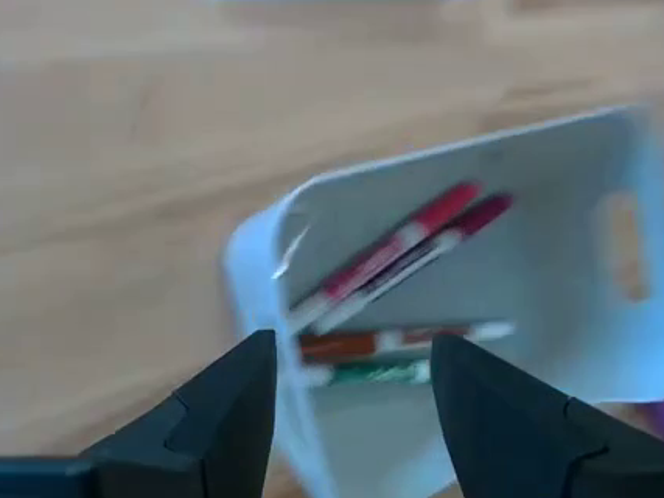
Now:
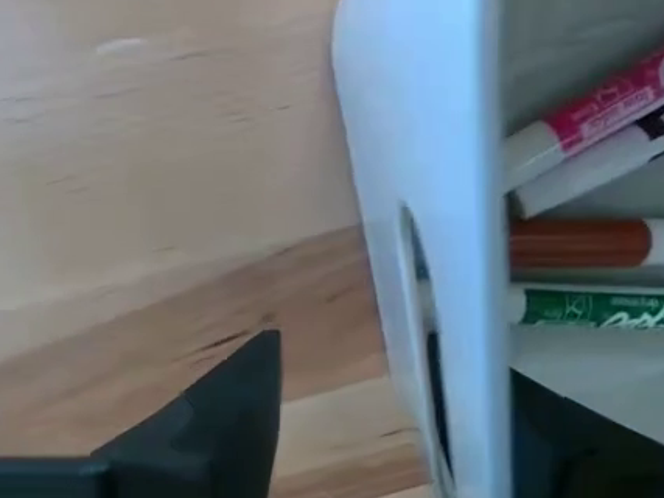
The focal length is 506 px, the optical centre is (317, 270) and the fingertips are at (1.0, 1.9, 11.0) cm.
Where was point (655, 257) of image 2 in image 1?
[383, 347]
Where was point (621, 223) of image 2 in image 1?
[363, 333]
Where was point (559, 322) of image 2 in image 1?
[346, 385]
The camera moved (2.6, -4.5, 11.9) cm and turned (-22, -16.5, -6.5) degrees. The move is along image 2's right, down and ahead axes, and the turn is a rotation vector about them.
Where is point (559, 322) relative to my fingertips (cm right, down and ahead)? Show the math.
Match in image 1: (346, 385)
Lens distortion: small
Corrected for the turn = (346, 385) rotated by (22, 16.5, 6.5) degrees = (496, 199)
Disparity in y = 199 - 322 = -123 px
Pixels from centre = 199 - 270 = -71 px
Depth = (focal length * move down - pixels from centre * move ahead) / disparity = (506 * (-4.5) - (-71) * 11.9) / (-123) = (-2277 - (-844.9)) / (-123) = -1432.1 / (-123) = 11.6 cm
Right of the camera = (x - centre x) * depth / focal length = (559 - 317) * 11.6 / 506 = 5.5 cm
Down from the camera = (y - centre y) * depth / focal length = (322 - 270) * 11.6 / 506 = 1.2 cm
Offset = (right, down, depth) - fingertips = (5.5, 1.2, 11.6) - (1.0, 1.9, 11.0) = (4.5, -0.7, 0.6) cm
Is that point where the fingertips would close? maybe
